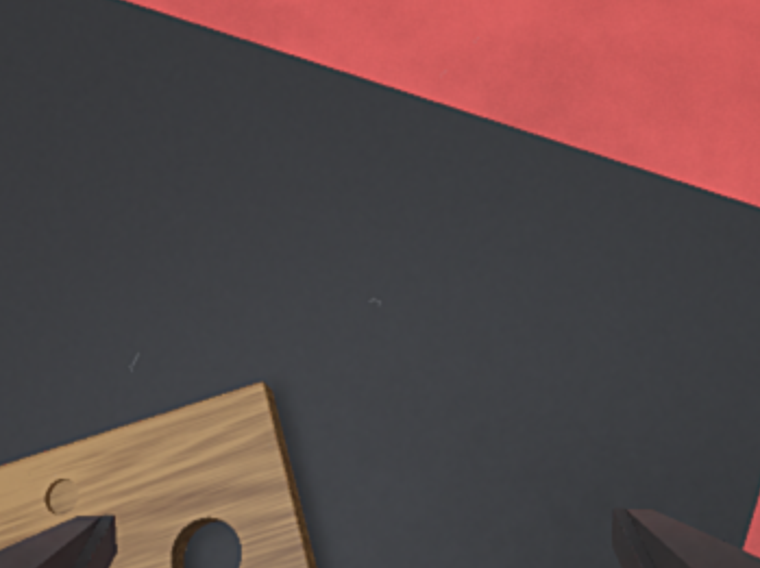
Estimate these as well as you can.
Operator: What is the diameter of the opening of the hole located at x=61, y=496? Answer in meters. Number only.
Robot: 0.01
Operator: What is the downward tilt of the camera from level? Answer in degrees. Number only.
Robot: 70
